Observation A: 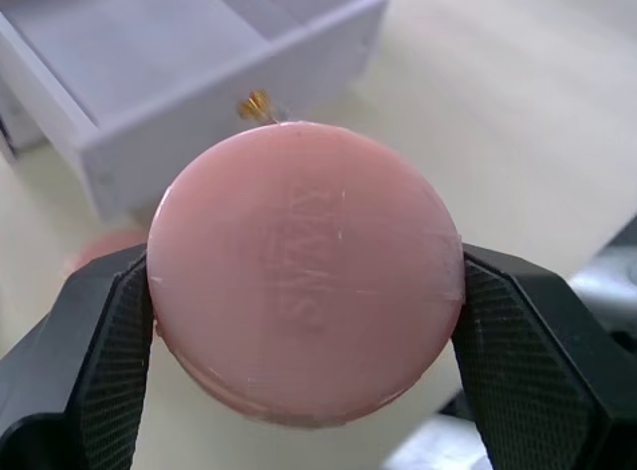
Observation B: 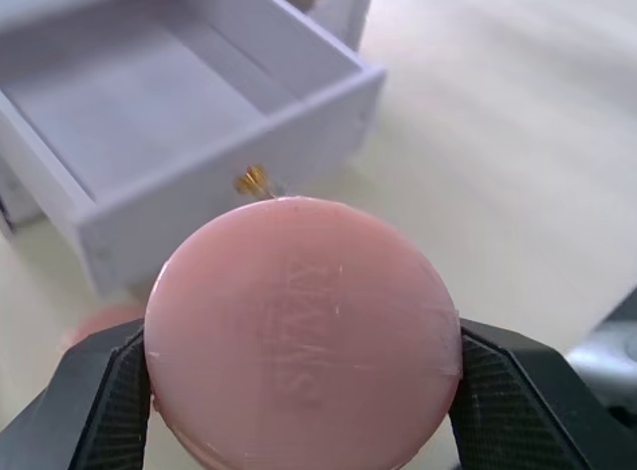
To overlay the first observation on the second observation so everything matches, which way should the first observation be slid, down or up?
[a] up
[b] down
[b] down
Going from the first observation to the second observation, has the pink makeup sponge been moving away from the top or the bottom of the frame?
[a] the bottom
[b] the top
[b] the top
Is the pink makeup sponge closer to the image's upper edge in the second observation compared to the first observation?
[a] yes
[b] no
[b] no
